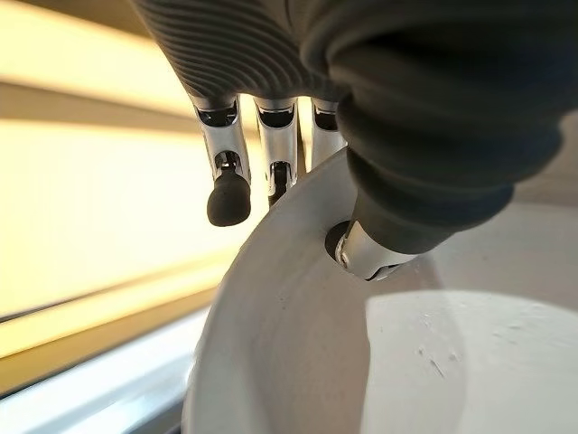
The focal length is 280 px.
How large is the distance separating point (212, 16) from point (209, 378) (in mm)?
124

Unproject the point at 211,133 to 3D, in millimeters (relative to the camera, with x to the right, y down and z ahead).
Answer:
(-40, -48, 135)

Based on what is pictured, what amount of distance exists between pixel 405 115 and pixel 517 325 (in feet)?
0.452

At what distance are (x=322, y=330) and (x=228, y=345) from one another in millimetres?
46

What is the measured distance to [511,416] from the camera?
11.5 cm

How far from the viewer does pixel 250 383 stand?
13.2cm

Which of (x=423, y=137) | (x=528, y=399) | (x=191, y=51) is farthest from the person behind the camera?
(x=528, y=399)

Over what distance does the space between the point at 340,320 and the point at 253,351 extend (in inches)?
1.75

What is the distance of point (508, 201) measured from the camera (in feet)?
0.256

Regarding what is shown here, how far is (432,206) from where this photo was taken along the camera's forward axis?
7.6cm

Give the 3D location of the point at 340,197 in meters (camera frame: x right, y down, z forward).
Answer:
(0.021, -0.017, 0.132)

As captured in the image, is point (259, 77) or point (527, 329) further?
point (527, 329)

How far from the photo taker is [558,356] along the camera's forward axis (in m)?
0.128

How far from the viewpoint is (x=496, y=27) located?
0.156 feet

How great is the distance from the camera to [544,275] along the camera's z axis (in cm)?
14.9

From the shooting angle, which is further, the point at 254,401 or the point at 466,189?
the point at 254,401

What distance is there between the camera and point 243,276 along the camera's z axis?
126 millimetres

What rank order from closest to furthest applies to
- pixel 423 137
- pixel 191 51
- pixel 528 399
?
pixel 423 137 < pixel 191 51 < pixel 528 399

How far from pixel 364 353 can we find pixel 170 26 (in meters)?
0.140

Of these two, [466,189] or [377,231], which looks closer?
[466,189]

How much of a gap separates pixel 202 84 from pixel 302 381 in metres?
0.137

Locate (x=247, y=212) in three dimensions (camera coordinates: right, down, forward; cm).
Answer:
(-2.1, -1.0, 12.7)

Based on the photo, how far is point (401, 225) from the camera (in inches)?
3.34
